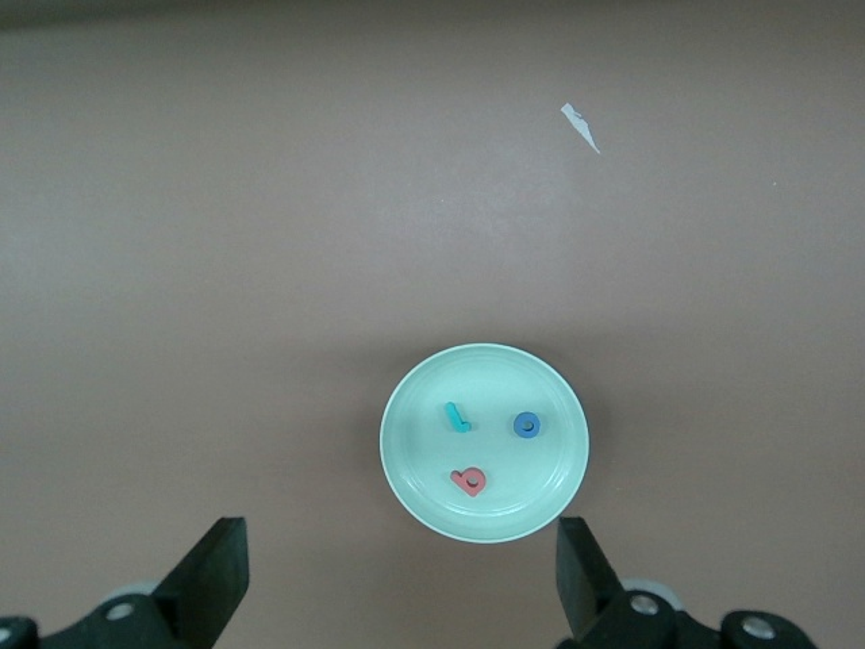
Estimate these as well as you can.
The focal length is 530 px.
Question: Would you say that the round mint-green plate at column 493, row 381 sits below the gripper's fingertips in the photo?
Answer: no

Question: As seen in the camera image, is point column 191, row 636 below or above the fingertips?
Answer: below

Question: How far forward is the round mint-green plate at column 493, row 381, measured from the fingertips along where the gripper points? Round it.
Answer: 34 centimetres

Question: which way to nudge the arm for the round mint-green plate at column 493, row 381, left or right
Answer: right

